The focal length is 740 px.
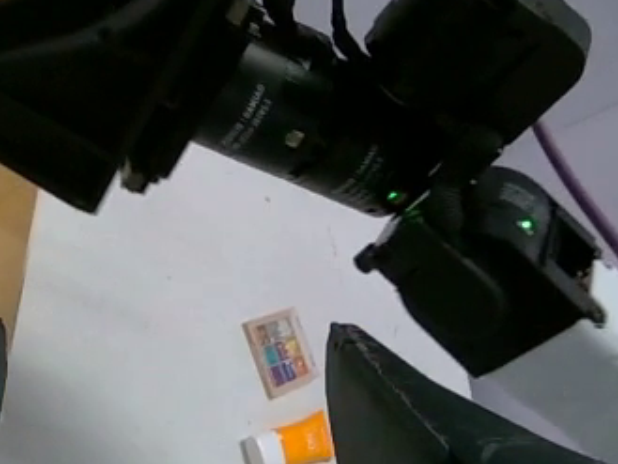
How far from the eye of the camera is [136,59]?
9.51 inches

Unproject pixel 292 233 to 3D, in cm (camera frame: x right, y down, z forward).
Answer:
(-1.9, 0.2, 77.0)

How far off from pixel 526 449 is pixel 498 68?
216mm

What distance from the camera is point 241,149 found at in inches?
11.57

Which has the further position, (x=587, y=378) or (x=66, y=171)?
(x=587, y=378)

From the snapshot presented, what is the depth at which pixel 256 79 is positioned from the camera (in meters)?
0.277

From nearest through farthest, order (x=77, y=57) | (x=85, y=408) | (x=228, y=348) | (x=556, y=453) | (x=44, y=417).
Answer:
1. (x=556, y=453)
2. (x=77, y=57)
3. (x=44, y=417)
4. (x=85, y=408)
5. (x=228, y=348)

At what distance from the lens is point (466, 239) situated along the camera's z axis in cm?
30.3

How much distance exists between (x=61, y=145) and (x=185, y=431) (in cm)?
34.9

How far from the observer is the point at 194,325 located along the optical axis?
60.3 centimetres

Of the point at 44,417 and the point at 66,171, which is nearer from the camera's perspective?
the point at 66,171

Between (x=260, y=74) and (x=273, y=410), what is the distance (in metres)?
0.427

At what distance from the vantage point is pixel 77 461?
466 mm

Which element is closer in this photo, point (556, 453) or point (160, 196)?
point (556, 453)

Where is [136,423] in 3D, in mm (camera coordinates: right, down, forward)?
(-124, 138, 517)

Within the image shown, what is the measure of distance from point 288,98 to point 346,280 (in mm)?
551

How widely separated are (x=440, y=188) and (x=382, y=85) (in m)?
0.047

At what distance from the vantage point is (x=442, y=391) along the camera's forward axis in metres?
0.108

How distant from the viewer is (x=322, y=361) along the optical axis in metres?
0.733

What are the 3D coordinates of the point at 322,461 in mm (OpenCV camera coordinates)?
(11, 207, 670)

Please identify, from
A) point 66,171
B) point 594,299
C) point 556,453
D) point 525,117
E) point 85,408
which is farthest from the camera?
point 85,408

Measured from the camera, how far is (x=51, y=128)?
0.253 m

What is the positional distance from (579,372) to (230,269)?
0.394 metres
